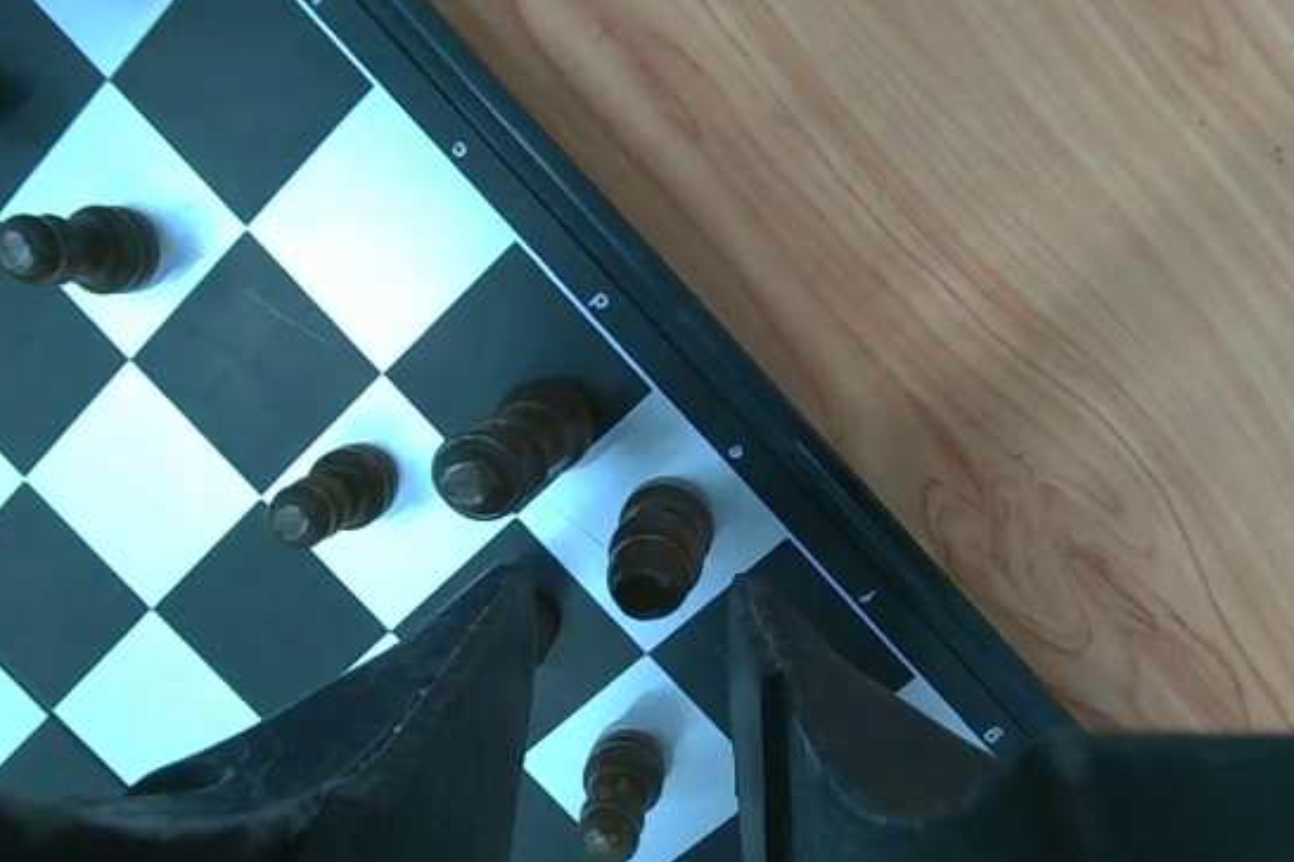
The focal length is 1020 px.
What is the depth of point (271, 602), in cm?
19.9
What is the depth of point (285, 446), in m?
0.191
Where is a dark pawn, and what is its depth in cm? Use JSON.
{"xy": [498, 460], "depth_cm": 14.2}
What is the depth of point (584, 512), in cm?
18.7
